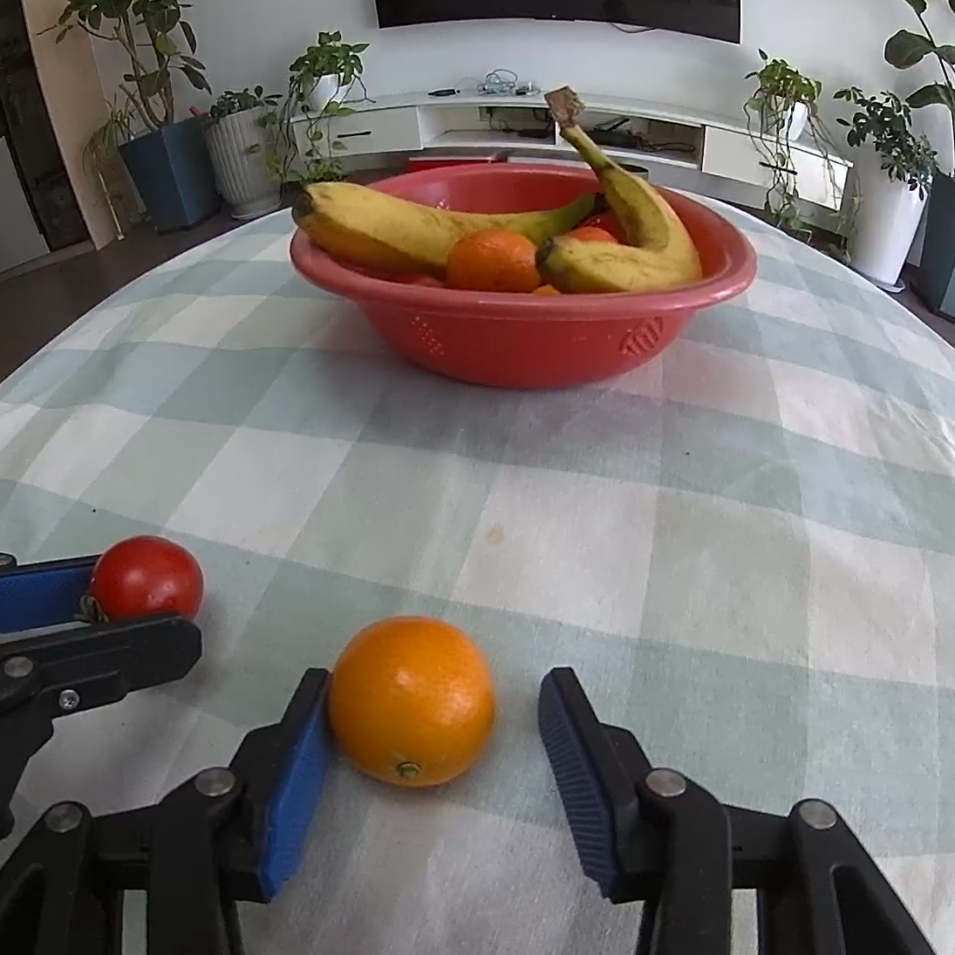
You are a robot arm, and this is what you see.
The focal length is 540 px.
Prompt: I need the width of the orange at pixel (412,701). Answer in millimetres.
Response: 35 mm

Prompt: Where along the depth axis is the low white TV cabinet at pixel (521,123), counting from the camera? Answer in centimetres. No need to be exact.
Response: I'd estimate 158 cm.

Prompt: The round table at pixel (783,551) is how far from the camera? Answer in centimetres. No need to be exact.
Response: Looks like 14 cm.

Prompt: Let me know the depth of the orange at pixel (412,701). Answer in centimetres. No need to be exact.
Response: It's about 10 cm away.

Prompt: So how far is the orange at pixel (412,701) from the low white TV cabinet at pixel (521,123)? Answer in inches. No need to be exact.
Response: Somewhere around 89 in.

